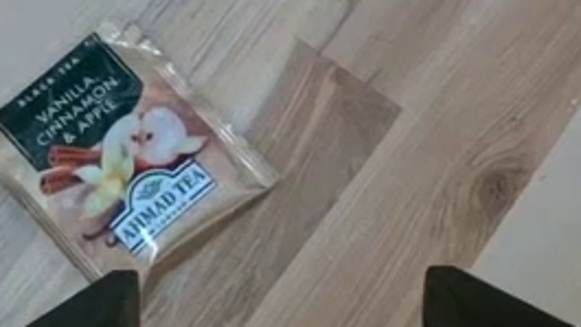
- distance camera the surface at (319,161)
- 22.3cm
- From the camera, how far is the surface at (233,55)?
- 23.0cm
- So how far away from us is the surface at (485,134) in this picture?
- 22.8cm
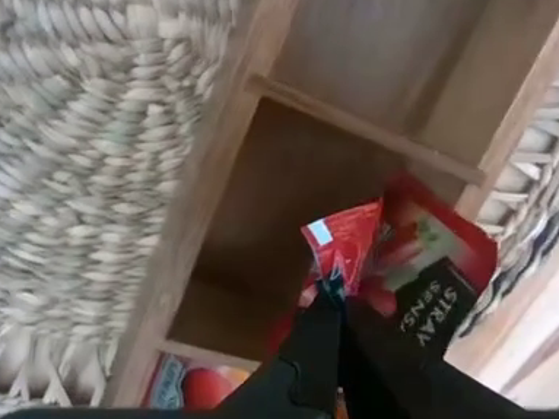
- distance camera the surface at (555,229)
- 20.0cm
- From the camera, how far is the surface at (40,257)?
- 17.3cm
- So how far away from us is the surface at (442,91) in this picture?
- 16.3cm
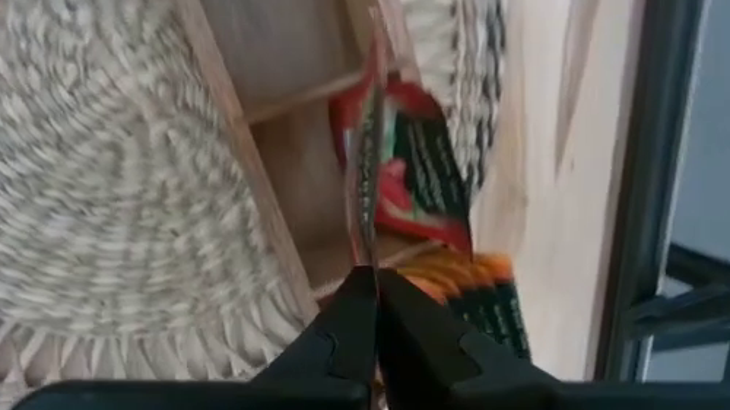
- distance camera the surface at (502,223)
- 28.2cm
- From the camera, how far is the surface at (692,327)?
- 28.8cm
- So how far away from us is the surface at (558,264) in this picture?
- 30.1cm
